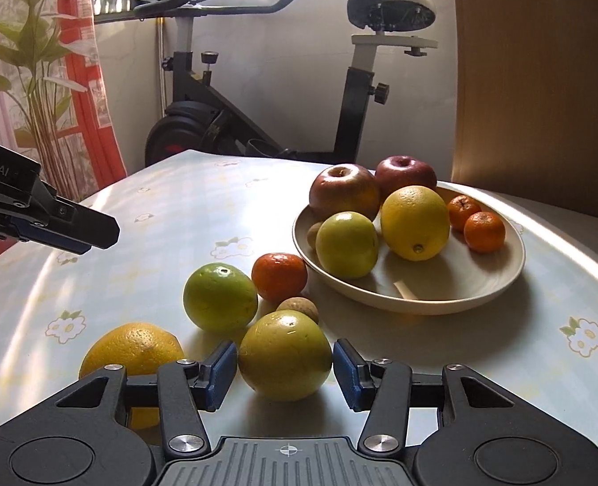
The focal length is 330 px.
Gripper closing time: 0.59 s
<question>Next: the beige bowl seen at (469, 287) or the orange seen at (131, 351), which is closer to the camera?</question>
<answer>The orange.</answer>
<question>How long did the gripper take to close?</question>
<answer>The gripper took 0.59 s to close.</answer>
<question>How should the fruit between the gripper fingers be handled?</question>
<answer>Grip it gently but firmly around its sides so it doesn't bruise or roll away.</answer>
<question>Work out how far the yellow-green fruit seen at (284, 355) is from the camera's viewpoint.</question>
<answer>Roughly 119 millimeters.</answer>
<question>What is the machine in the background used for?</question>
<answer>Indoor cycling exercise</answer>
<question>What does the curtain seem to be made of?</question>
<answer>It seems to be made of thin fabric.</answer>
<question>How far is the tangerine seen at (279, 276) from where the picture was taken?</question>
<answer>Roughly 218 millimeters.</answer>
